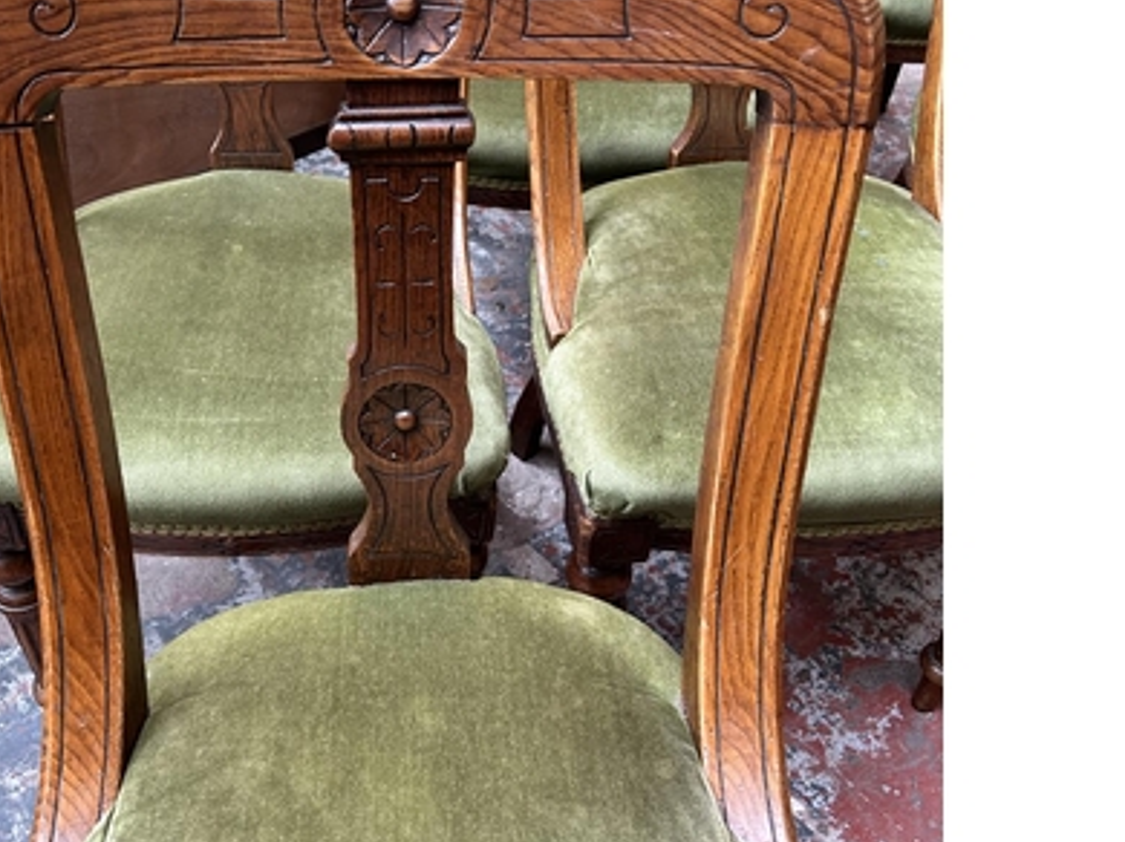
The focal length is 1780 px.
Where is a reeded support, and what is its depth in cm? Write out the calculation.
Position in the image: (405, 330)
Endpoints: (399, 87), (411, 578)
Apparent size = √((411 − 399)² + (578 − 87)²) = 491 px
True size ≈ 27.2 cm
Distance = focal length × true size / apparent size = 1780 × 27.2 / 491 = 98.6 cm
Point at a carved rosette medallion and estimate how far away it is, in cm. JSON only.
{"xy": [402, 7], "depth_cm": 86.1}
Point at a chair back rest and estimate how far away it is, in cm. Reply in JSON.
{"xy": [399, 197], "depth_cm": 93.0}
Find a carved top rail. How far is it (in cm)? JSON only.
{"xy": [402, 10], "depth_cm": 86.2}
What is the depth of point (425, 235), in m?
0.942
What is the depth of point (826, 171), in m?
0.871
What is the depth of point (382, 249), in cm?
94.7
